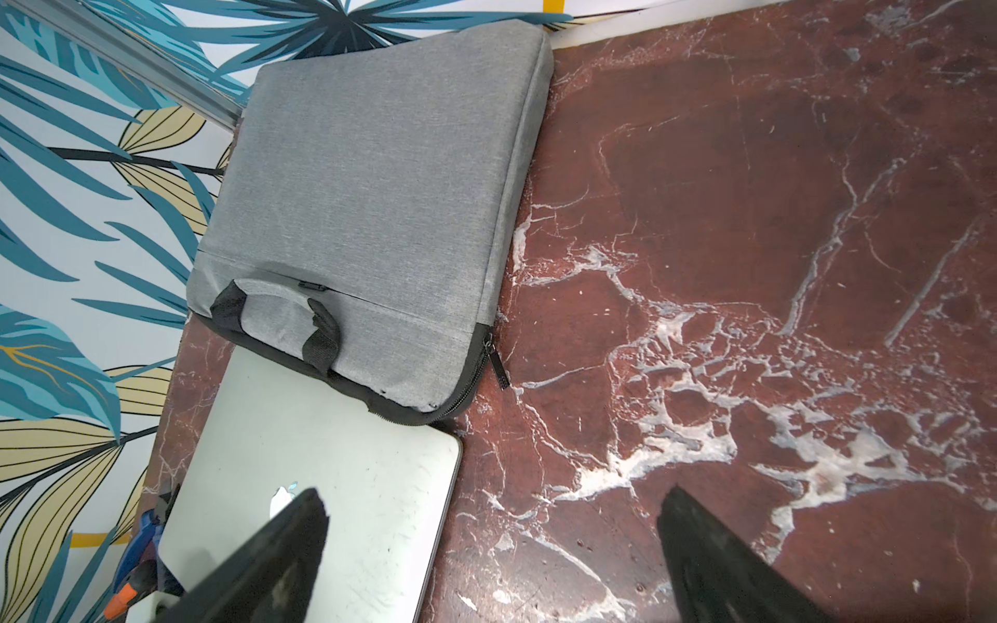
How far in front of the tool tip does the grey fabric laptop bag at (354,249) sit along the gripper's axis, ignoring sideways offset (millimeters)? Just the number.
240
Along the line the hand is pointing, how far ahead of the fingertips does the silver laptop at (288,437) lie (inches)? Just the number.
7.2
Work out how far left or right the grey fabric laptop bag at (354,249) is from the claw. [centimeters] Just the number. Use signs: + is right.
-12.5
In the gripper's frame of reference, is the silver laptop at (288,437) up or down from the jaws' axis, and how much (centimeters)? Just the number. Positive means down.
16.5
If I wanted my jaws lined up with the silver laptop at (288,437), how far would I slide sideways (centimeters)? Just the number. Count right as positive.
-19.5
